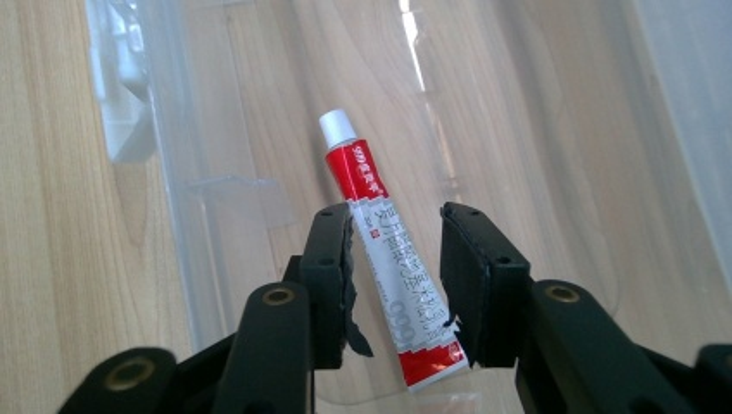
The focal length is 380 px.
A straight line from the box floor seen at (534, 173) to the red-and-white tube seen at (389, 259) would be 100 mm long.
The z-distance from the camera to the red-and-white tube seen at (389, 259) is 160 mm.
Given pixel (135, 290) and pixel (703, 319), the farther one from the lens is pixel (703, 319).
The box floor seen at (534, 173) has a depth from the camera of 202 mm.
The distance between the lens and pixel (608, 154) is 207 mm.
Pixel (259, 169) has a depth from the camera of 188 mm.
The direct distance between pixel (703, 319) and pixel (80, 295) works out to 315 mm.
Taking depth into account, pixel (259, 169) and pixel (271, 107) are 33 mm apart.
